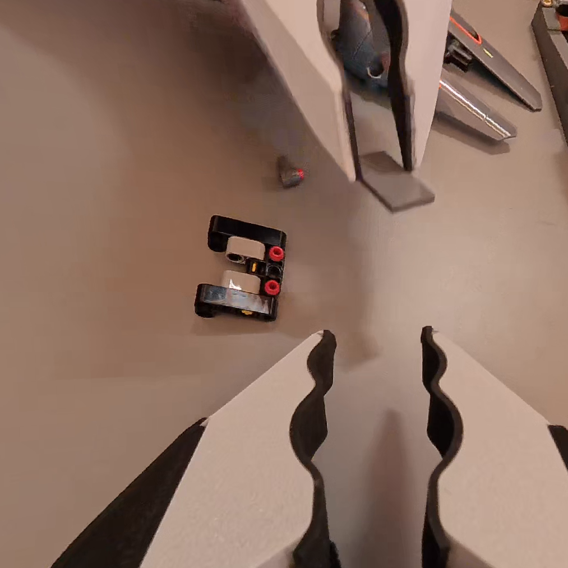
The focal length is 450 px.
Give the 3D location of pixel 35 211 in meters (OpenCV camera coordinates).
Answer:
(-0.101, -0.026, 0.234)

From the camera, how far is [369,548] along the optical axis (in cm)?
14.3

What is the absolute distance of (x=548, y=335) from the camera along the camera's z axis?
174 millimetres

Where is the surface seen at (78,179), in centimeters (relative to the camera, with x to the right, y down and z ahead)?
(-8.5, -4.1, 24.1)

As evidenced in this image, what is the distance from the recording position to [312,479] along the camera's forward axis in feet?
0.249

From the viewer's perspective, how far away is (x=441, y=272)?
196 millimetres

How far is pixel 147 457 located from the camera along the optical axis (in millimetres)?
172

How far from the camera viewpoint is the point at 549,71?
244 mm

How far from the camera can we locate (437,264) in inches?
7.80

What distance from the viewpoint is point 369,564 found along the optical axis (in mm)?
141

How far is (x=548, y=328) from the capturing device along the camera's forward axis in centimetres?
17.6
